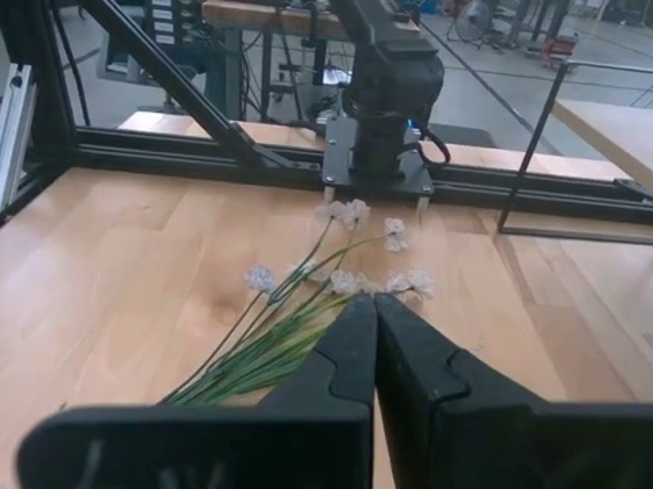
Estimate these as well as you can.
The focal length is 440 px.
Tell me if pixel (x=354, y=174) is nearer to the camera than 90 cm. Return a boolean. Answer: True
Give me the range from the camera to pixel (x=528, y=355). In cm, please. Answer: 33.1 cm from the camera.
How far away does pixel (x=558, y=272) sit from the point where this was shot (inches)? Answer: I'd say 16.6 in.
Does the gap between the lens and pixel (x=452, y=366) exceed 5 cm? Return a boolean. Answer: True
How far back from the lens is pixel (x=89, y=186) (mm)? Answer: About 466 mm.
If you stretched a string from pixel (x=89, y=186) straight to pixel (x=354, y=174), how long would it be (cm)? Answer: 28.3 cm
